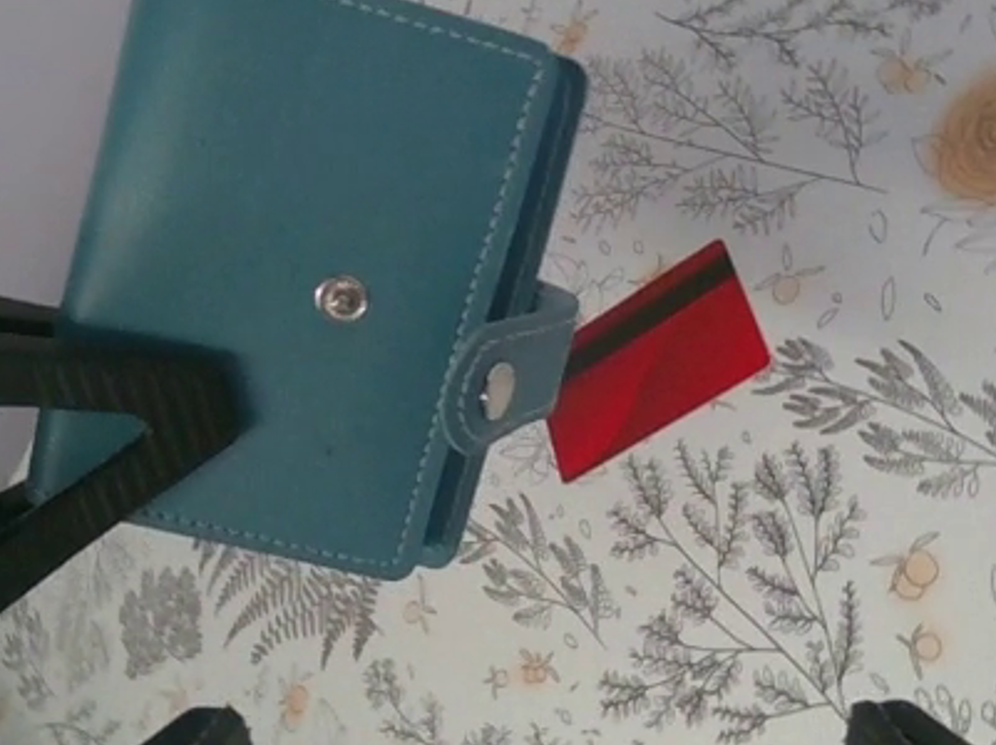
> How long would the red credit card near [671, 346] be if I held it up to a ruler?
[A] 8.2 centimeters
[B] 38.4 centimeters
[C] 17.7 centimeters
[A]
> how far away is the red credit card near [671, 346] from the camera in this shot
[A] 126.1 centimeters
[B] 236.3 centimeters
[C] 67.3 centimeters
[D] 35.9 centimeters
[D]
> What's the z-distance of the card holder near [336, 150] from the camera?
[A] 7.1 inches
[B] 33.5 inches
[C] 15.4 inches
[A]
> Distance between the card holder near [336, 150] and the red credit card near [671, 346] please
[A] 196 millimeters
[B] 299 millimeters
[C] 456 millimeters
[A]
